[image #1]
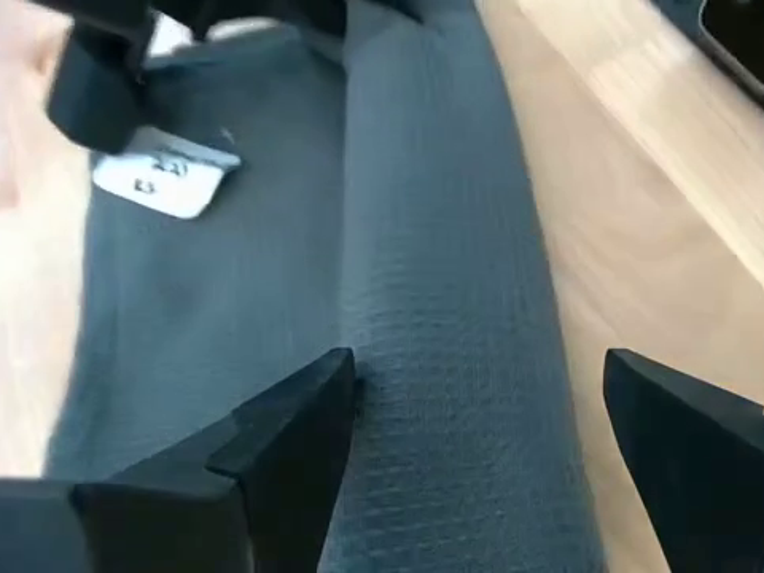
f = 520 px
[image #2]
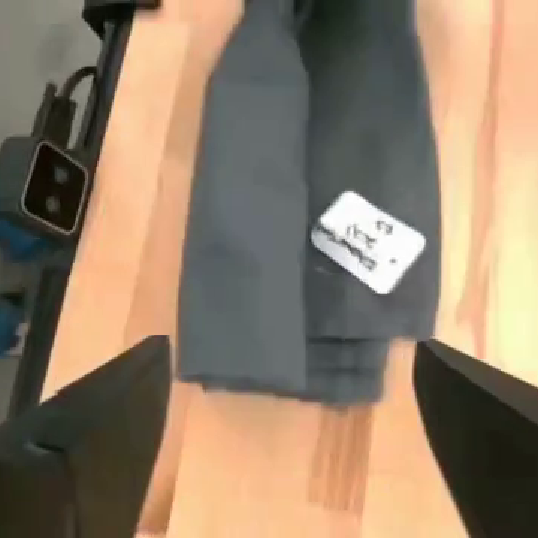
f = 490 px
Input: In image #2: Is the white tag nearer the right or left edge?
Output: Right.
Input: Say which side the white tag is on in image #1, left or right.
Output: Left.
